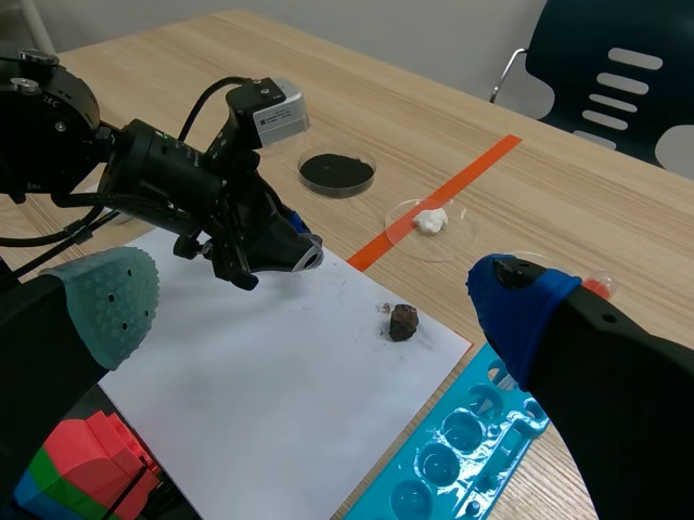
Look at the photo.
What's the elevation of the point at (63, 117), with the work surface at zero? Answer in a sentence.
It's 17.9 centimetres up.
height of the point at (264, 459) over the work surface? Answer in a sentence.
It's 0.0 centimetres up.
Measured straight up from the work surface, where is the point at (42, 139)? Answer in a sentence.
It's 17.0 centimetres up.
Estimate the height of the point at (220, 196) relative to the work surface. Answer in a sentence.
It's 11.4 centimetres up.
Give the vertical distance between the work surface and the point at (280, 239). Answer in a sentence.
Its height is 8.3 centimetres.
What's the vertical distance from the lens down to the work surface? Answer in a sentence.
It's 29.0 centimetres up.
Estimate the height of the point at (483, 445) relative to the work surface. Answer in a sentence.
It's 2.0 centimetres up.
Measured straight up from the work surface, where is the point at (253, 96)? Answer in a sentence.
It's 16.9 centimetres up.
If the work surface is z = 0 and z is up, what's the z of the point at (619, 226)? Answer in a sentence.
It's 0.0 centimetres up.
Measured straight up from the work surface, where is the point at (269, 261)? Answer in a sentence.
Its height is 6.9 centimetres.
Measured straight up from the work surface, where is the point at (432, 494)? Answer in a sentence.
It's 2.0 centimetres up.
